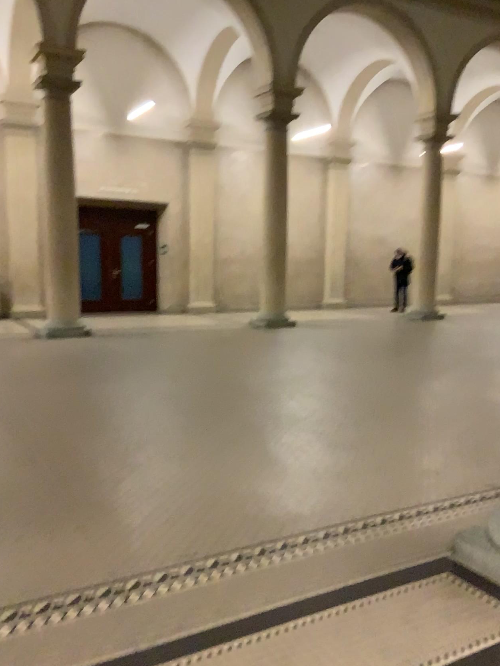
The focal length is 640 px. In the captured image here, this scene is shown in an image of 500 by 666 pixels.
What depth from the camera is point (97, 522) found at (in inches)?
130

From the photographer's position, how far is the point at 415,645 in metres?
2.27

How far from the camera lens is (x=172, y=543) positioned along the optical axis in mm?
3067

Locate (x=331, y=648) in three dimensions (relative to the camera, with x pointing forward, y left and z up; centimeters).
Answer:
(224, -29, -112)

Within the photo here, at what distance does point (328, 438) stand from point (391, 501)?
45.8 inches

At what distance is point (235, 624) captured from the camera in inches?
94.0

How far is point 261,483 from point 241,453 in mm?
565

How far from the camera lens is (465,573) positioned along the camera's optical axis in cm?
280

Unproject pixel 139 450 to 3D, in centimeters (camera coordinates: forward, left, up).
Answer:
(442, 76, -81)

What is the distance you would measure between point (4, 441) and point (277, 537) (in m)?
2.32

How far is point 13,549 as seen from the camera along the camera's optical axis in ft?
9.78

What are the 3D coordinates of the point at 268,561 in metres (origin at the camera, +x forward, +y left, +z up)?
(2.89, -0.08, -1.04)

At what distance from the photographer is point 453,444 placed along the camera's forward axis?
4.55m

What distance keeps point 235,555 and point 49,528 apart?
97cm

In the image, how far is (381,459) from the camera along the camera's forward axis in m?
4.28

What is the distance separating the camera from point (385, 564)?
287 centimetres
